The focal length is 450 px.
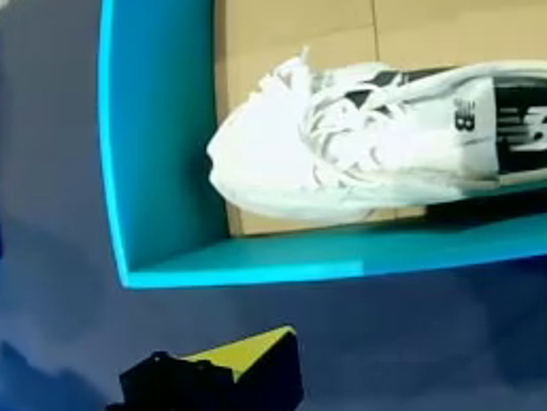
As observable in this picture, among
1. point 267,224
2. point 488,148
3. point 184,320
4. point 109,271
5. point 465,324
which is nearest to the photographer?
point 488,148

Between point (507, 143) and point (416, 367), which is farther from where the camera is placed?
point (416, 367)

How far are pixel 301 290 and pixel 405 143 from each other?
0.181 m

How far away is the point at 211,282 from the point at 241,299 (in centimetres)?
16.1

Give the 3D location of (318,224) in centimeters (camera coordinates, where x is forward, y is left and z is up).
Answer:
(35.3, -3.5, -1.5)

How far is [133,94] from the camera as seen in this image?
0.931 feet

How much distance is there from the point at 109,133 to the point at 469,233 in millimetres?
218

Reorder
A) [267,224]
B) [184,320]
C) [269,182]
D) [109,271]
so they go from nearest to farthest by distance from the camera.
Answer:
1. [269,182]
2. [267,224]
3. [184,320]
4. [109,271]

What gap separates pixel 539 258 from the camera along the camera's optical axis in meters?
0.293

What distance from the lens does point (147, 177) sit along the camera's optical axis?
0.968ft

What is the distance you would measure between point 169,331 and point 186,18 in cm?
28.5

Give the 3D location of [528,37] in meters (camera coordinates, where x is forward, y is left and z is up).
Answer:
(0.278, -0.184, 0.129)

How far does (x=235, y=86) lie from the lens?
0.375 meters

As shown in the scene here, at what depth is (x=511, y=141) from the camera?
0.250m

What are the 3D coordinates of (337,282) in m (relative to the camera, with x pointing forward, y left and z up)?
(0.359, -0.050, -0.062)

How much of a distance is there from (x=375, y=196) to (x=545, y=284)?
166 mm

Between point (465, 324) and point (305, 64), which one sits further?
point (465, 324)

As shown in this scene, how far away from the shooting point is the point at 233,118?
1.006ft

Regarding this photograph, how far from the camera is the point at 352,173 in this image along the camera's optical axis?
251 millimetres

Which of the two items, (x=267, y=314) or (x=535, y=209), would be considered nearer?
(x=535, y=209)

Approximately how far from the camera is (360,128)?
24.9 centimetres

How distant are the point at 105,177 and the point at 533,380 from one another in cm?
35.0

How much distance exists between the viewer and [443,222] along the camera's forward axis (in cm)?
26.2
